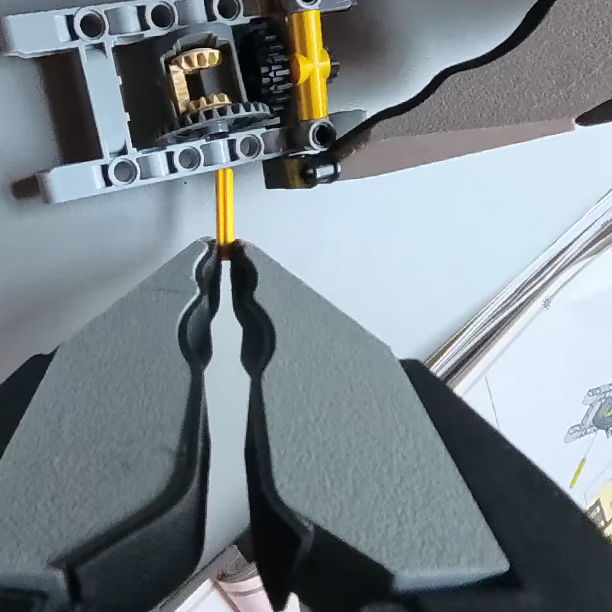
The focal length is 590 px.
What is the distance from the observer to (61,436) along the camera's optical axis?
0.252 ft

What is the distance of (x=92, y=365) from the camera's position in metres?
0.09

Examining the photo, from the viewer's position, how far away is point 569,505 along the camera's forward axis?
7.8 centimetres

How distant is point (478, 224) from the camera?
222mm

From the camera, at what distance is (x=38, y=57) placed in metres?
0.13

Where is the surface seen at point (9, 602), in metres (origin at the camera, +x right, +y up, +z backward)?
(-0.032, -0.031, -0.058)

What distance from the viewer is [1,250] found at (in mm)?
134

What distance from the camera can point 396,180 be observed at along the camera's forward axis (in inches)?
7.76

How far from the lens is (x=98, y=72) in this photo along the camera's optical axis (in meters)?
0.13

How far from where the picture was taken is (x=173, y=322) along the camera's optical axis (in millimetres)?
101

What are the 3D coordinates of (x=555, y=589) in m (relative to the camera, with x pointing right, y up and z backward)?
(0.026, -0.030, -0.068)
